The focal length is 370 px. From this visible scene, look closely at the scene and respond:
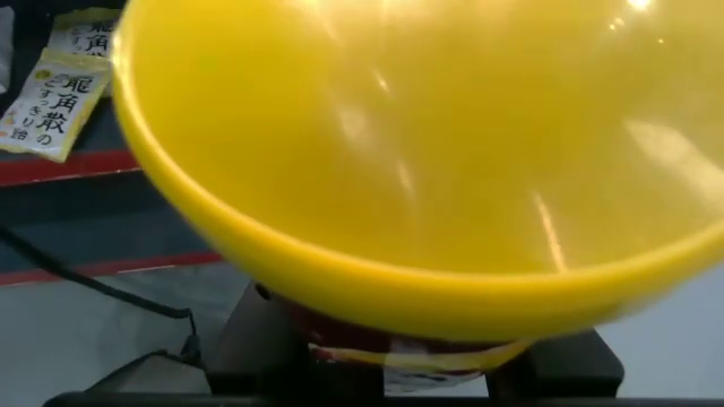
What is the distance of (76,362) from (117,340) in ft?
0.33

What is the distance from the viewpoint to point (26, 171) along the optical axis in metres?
0.58

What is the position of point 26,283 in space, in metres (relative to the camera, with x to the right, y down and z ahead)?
(-0.868, 0.203, 0.970)

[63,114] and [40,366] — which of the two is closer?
[63,114]

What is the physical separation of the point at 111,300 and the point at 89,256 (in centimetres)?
13.0

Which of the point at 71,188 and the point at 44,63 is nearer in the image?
the point at 44,63

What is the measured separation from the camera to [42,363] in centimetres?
91.4

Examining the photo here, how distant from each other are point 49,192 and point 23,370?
43.8 cm

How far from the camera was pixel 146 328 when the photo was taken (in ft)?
3.09

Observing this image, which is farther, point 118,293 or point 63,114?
point 118,293

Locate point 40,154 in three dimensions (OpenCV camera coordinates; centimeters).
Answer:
(-47.5, -7.5, 55.1)

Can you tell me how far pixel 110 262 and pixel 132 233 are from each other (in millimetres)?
85

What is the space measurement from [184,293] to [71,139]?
21.25 inches

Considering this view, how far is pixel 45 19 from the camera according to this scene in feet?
2.20

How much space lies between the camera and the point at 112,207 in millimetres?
959

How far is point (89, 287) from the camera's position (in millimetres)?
965

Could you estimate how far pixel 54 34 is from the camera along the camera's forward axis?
2.095 ft

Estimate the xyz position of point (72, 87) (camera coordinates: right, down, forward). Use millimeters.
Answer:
(-455, -186, 587)

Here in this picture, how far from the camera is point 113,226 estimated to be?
37.13 inches

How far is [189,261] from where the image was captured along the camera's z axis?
0.93m

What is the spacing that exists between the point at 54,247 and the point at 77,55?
55.2 cm
